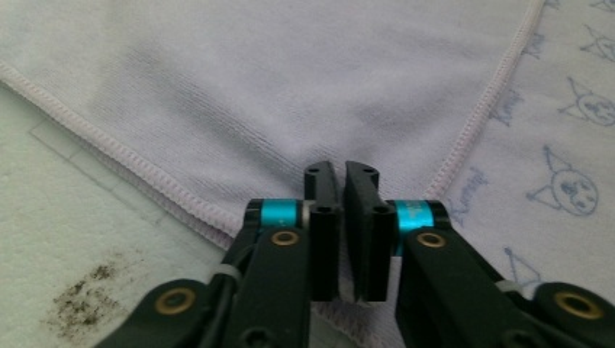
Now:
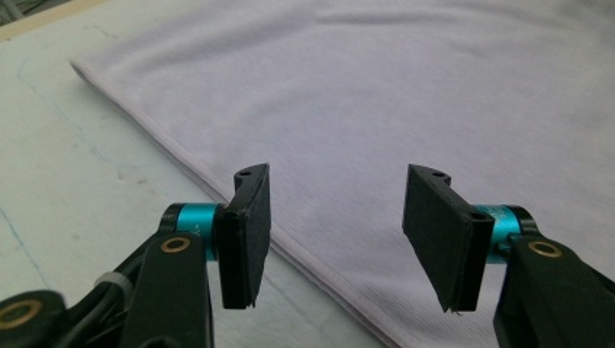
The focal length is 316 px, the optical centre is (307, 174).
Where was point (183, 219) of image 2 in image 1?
on the gripper
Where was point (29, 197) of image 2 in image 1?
out of view
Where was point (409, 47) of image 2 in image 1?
out of view
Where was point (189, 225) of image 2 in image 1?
on the gripper
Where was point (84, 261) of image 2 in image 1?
out of view
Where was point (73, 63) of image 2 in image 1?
out of view
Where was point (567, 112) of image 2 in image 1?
out of view
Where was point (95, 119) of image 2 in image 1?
out of view
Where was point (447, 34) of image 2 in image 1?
out of view
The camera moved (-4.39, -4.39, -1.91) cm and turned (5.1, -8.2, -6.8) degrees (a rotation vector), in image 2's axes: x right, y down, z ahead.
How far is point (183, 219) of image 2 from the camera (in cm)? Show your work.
In image 1: it moves with the camera, so can't triangulate
Estimated depth ≈ 7.9 cm
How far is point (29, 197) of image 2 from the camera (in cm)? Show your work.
In image 1: out of view, so can't triangulate
Estimated depth ≈ 17.1 cm
